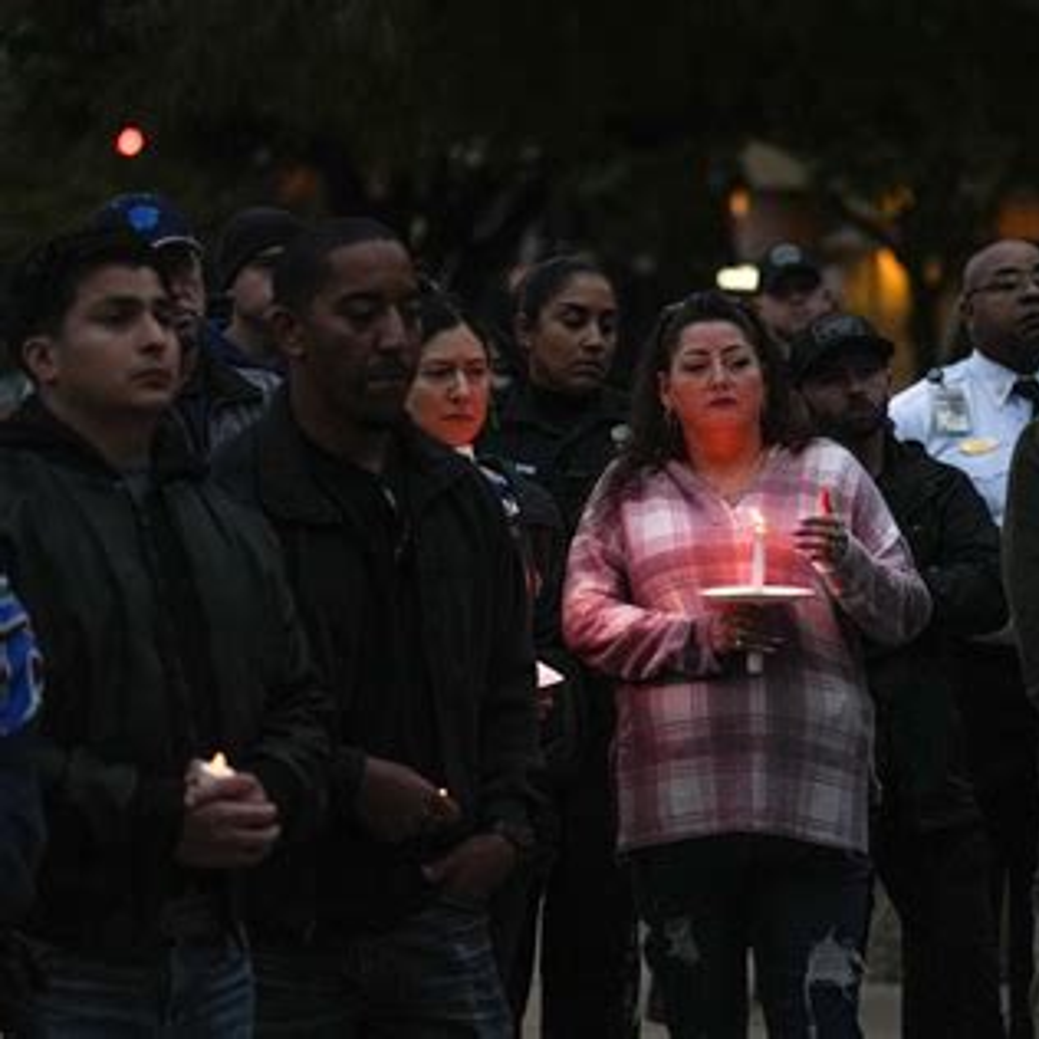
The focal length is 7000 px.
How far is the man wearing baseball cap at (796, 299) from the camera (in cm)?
2378.8
